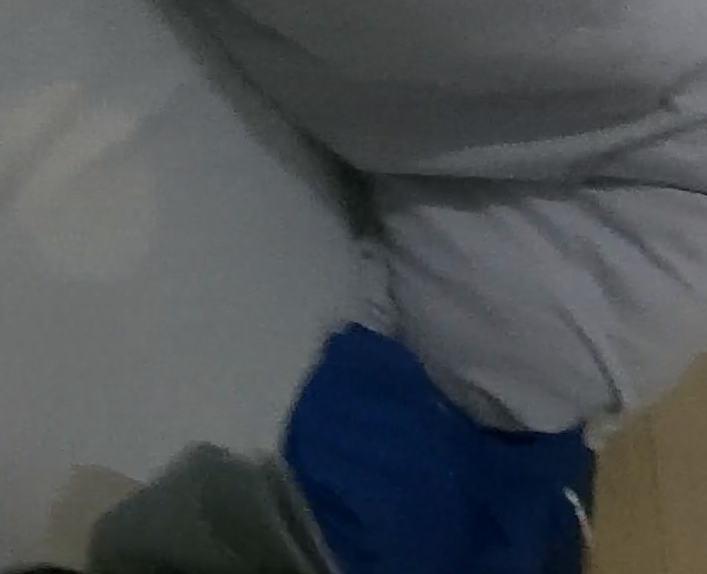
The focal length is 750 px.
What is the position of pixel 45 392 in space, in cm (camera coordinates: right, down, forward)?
(-11.9, 3.7, 27.5)

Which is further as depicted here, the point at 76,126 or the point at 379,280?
the point at 379,280

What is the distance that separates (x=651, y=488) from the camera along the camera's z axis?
93.2 centimetres

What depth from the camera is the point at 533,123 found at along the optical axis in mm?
556

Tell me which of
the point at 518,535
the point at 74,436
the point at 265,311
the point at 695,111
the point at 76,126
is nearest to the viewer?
the point at 74,436

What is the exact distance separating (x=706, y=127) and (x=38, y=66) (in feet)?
1.669

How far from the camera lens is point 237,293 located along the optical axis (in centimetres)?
44.6

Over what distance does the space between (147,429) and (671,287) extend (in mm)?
489

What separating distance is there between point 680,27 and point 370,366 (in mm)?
365

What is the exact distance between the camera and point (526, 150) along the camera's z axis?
585 mm

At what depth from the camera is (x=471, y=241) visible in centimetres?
65.1

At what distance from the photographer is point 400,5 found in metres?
0.442

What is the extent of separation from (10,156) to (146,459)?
14.7 centimetres

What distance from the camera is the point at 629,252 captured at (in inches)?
24.79

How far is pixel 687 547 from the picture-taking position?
2.782ft

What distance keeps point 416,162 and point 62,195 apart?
0.346 metres

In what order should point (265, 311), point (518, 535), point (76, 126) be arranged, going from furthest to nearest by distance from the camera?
1. point (518, 535)
2. point (265, 311)
3. point (76, 126)

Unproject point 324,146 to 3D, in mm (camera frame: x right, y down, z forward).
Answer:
(-23, -118, 624)

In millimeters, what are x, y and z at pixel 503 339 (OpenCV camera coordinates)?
(131, 44, 657)

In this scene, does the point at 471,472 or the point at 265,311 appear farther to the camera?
the point at 471,472

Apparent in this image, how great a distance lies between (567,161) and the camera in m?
0.588

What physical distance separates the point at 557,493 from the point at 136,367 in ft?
1.700

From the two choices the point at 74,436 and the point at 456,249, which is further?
the point at 456,249
